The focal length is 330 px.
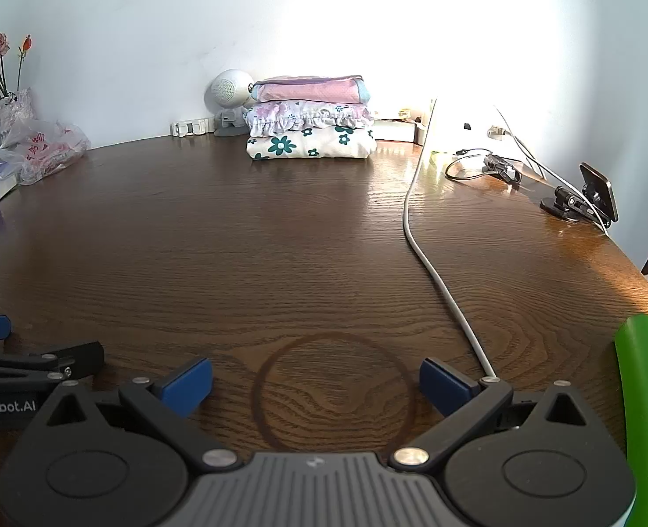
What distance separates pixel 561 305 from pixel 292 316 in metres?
0.20

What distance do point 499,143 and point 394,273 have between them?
45.7 cm

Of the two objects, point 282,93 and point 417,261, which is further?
point 282,93

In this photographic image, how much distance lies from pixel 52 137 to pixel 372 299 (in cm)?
88.4

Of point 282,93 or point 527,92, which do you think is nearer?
point 282,93

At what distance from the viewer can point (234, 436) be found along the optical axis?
0.13 m

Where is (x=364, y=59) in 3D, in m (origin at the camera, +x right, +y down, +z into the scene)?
(0.080, -0.398, 0.552)

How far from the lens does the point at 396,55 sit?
540 mm

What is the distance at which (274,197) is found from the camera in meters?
0.33

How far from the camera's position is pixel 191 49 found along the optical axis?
55.0cm

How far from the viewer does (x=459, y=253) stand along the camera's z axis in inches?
9.86

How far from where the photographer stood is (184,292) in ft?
0.68

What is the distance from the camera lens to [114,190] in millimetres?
381

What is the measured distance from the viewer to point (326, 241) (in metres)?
0.26

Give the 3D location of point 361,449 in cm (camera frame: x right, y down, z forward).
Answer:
(1.6, 7.8, 12.4)

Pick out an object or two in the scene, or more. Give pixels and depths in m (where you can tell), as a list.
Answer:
- phone stand [589, 196]: 0.328 m
- dark ring stain [333, 392]
- white cable [430, 267]

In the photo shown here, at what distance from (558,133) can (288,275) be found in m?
0.72

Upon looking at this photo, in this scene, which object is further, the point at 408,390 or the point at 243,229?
the point at 243,229
